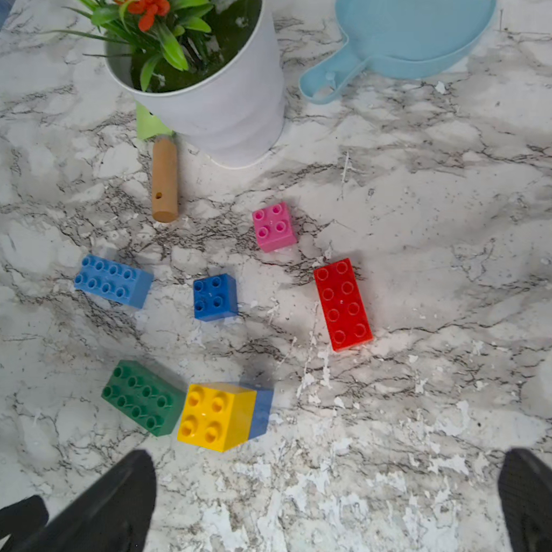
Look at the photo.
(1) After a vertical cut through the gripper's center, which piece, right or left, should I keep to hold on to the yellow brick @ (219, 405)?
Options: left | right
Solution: left
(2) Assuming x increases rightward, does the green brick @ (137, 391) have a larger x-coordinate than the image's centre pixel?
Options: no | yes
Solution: no
